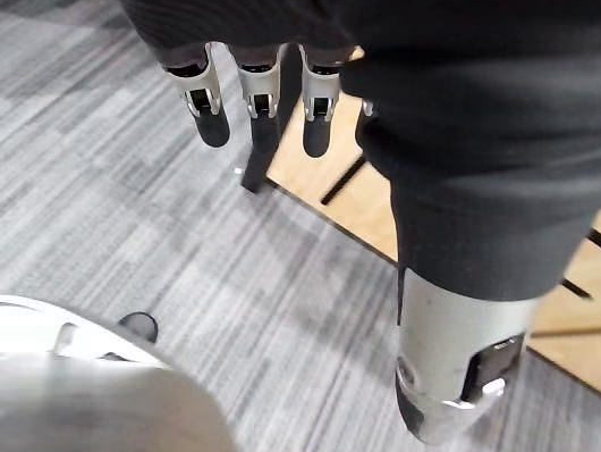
Input: How much distance lies between the floor at <99, 202> and point <160, 262>, point to point? Report lengths in centimeters.
Output: About 14.9 cm.
Input: Which of point <177, 271> and point <189, 53> is at the greater distance from the camera?
Output: Point <177, 271>.
Input: Can you tell if point <475, 407> is closer to the camera than the floor at <99, 202>? Reply YES or NO.
Output: YES.
Input: How far does point <82, 241> lie from the point of view of this shot? Report lengths in centimeters.
Output: About 57.1 cm.
Input: Work out how far point <127, 261> is from the camera's viewpoint. Report lengths in centimeters.
Output: About 58.0 cm.
Input: Please compare point <422, 417> and point <160, 262> and say which is nearer to the camera.
Output: Point <422, 417>.
